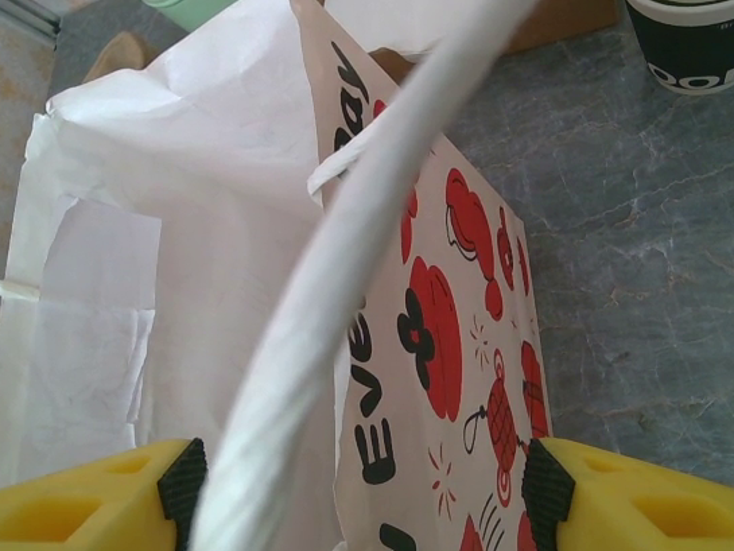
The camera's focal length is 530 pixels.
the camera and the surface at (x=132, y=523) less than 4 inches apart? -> yes
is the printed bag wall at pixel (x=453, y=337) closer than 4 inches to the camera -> no
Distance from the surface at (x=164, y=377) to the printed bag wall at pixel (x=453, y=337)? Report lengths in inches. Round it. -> approximately 5 inches
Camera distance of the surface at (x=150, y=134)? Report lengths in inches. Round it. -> approximately 7 inches
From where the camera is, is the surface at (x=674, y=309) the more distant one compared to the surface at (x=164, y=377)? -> yes
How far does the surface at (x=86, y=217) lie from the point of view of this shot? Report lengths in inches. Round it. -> approximately 8 inches
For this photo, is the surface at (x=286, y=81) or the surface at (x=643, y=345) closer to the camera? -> the surface at (x=286, y=81)
